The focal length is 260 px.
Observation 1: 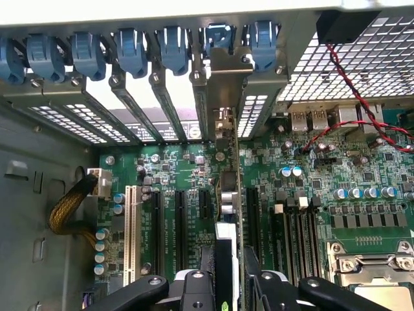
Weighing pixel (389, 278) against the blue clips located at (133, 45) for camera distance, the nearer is the blue clips located at (133, 45).
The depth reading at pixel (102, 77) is 5 in.
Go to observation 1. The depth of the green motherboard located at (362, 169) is 9 in.
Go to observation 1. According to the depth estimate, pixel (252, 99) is 6 in from the camera.
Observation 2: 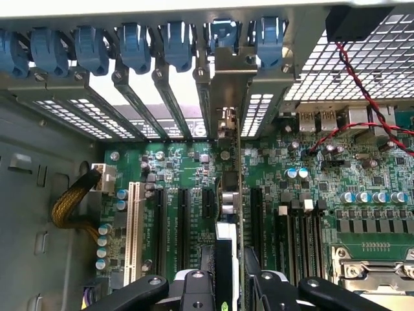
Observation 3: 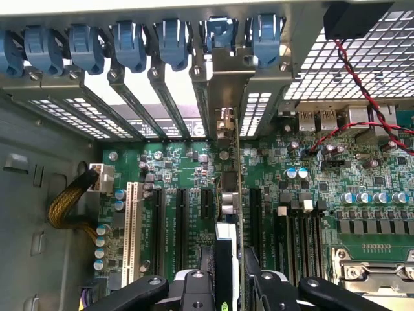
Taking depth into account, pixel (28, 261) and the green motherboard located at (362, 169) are 10 in apart.
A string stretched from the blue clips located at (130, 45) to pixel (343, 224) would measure 8 in.
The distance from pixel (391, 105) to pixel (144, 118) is 7 in.
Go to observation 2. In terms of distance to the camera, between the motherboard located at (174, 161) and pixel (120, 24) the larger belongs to the motherboard located at (174, 161).
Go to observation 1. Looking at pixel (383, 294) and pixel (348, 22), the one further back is pixel (383, 294).
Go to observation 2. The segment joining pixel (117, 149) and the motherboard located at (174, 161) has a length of 2 in.
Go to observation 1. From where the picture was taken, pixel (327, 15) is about 4 in away.
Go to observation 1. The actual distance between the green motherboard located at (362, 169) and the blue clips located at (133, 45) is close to 8 in.
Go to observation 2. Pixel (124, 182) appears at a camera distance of 9 in.
